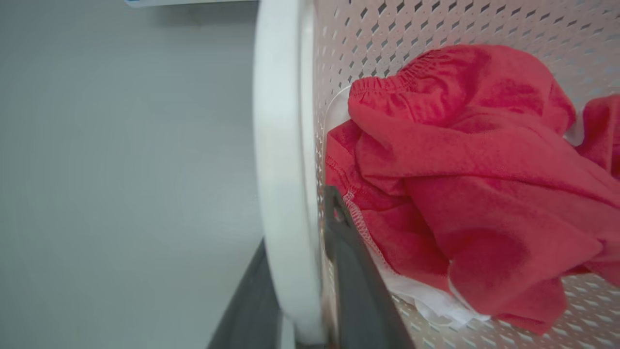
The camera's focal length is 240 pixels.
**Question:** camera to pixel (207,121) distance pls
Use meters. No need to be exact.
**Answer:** 0.21 m from the camera.

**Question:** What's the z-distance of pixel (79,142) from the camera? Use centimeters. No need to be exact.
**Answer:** 20 cm from the camera.

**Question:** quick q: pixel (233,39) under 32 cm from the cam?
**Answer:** yes

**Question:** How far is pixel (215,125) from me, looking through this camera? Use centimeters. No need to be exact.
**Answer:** Approximately 21 cm.

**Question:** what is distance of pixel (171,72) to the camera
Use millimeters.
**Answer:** About 213 mm.

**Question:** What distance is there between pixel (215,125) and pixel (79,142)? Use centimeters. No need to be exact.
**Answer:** It's about 12 cm.

